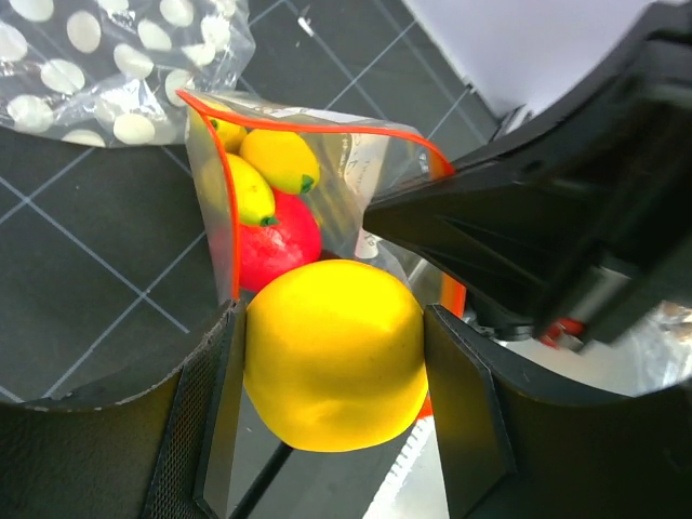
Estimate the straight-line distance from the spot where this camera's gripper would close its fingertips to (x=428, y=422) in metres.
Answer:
0.37

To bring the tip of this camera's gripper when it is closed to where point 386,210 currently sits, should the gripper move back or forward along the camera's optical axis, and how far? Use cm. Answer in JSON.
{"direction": "forward", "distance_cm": 2.8}

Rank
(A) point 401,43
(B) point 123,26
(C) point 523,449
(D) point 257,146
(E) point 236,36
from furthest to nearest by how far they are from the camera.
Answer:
(A) point 401,43 → (E) point 236,36 → (B) point 123,26 → (D) point 257,146 → (C) point 523,449

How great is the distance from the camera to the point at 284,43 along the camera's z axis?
431 millimetres

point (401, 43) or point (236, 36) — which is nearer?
point (236, 36)

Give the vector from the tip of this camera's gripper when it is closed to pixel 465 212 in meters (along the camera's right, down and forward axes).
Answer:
(0.047, -0.037, 0.008)

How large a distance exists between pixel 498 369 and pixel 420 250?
0.329ft

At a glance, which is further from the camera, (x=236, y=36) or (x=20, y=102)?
(x=236, y=36)

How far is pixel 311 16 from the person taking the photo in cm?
44.9

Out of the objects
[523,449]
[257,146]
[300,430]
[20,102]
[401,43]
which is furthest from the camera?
[401,43]

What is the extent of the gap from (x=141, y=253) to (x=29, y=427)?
33.4cm

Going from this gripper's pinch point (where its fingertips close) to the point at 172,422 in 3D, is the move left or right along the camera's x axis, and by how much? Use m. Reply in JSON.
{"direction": "left", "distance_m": 0.029}

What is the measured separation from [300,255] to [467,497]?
234 millimetres

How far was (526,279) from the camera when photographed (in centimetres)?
15.7

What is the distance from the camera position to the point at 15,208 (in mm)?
311

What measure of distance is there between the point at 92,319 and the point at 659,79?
36.6cm

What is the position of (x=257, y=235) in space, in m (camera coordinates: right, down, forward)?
(-0.062, -0.019, 0.296)

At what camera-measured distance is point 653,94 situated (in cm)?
9.4

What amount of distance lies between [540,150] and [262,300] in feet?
0.33

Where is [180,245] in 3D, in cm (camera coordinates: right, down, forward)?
(-14.4, -1.4, 36.4)

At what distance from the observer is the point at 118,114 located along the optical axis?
33.6cm

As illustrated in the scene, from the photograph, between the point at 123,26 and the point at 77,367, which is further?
the point at 123,26

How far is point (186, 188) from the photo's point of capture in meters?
0.37

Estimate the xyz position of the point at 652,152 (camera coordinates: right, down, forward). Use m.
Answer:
(0.073, -0.026, 0.100)

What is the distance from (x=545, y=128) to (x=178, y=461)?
0.14 meters

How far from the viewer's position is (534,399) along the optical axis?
6.5 cm

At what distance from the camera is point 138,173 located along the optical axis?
1.160ft
